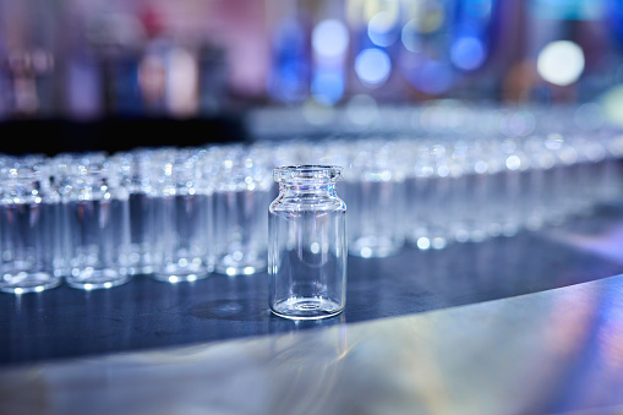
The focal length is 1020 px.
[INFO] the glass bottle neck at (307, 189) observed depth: 30.5 centimetres
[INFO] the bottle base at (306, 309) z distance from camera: 30.3 centimetres
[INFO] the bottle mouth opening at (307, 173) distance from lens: 29.8 centimetres
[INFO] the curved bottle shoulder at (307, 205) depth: 30.8 centimetres
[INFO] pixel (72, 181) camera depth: 32.9 centimetres
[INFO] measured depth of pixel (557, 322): 29.1 centimetres
